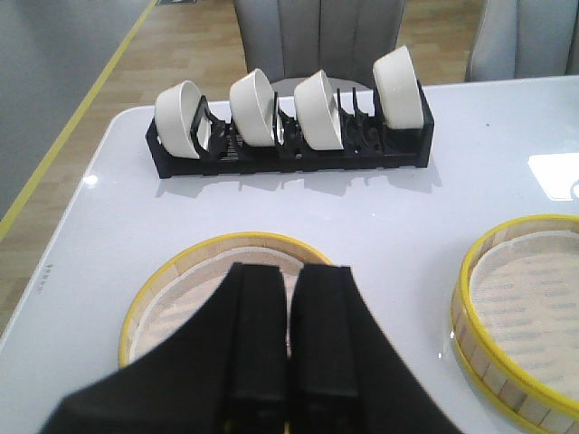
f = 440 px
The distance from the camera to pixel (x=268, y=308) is 9.4 cm.
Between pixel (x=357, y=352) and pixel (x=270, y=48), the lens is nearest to pixel (x=357, y=352).
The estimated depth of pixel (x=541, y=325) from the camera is 42.0 cm.
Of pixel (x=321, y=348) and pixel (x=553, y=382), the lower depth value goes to pixel (x=321, y=348).
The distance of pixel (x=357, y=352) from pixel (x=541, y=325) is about 41.6 cm.
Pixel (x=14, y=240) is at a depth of 169.6 cm.
